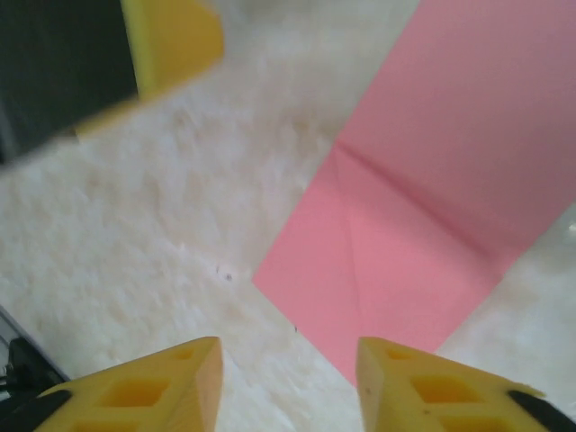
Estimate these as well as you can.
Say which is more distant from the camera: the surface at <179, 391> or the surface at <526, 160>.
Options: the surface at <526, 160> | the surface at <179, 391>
the surface at <526, 160>

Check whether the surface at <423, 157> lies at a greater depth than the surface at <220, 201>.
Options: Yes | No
No

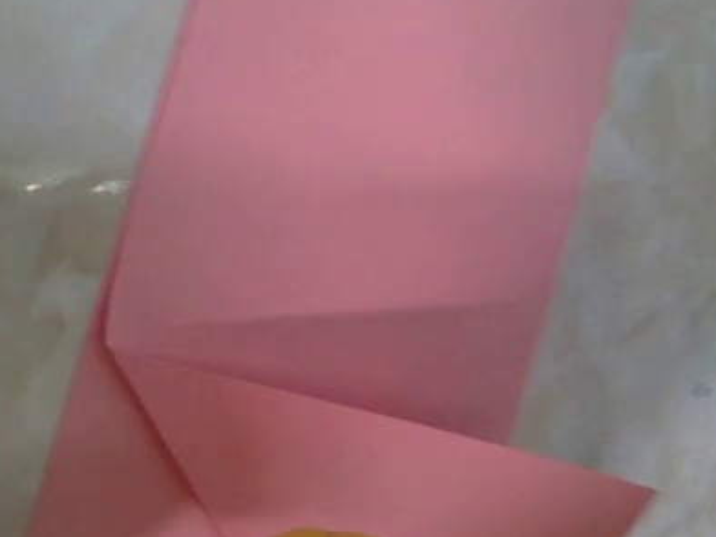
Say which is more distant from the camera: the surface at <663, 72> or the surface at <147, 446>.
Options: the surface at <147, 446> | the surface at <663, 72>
the surface at <663, 72>

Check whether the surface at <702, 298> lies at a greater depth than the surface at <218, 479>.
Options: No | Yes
Yes

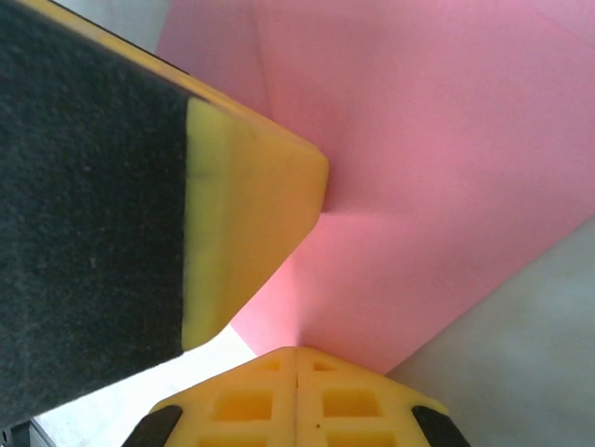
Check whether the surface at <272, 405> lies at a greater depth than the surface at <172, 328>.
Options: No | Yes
Yes

